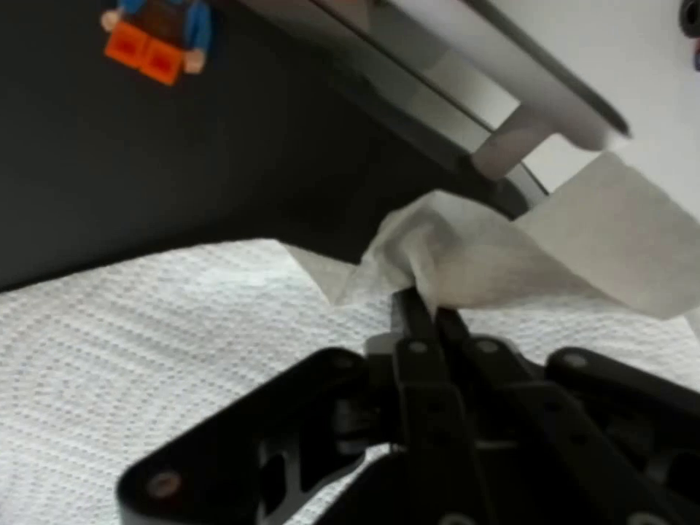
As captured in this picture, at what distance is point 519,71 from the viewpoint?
140mm

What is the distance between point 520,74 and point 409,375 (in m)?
0.083

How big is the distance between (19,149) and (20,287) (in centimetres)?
4.3

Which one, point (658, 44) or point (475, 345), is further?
point (658, 44)

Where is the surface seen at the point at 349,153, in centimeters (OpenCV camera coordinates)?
(0.0, -3.0, 14.9)

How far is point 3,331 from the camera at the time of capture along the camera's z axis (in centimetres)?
16.1

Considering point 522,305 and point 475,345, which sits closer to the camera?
point 475,345

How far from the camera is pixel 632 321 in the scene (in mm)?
170

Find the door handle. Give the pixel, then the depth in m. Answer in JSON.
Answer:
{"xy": [512, 62], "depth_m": 0.139}

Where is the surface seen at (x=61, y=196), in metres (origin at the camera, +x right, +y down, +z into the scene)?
(-0.081, -0.018, 0.146)

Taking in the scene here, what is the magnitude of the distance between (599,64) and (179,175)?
0.303 metres

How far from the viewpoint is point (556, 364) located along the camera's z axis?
0.414 ft

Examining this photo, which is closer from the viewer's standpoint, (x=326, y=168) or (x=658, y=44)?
(x=326, y=168)

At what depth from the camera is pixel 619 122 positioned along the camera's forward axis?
15.1 cm

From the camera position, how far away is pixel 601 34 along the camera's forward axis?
339mm

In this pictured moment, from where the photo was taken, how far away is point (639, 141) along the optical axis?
36.9cm

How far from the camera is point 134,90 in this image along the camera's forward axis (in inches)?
5.37

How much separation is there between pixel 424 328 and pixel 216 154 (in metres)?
0.073
